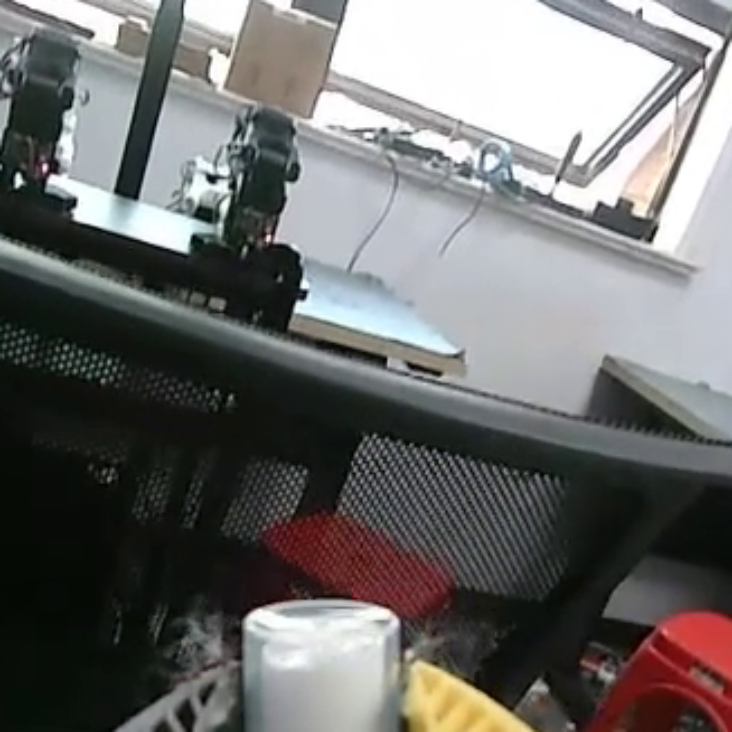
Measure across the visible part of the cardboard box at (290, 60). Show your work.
Physical span: about 18.4 cm
Endpoints: (236, 41), (326, 73)
Span in pixels = sqrt((326 - 236)^2 + (73 - 41)^2) = 96 px
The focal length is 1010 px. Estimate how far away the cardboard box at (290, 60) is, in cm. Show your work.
Depth = focal length * physical span / span in pixels = 1010 * 18.4 / 96 = 193.6 cm
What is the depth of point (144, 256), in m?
1.042
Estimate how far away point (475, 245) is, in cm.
214.7
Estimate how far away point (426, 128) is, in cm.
226.3
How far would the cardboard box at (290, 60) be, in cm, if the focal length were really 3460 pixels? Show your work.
Depth = focal length * physical span / span in pixels = 3460 * 18.4 / 96 = 663.2 cm
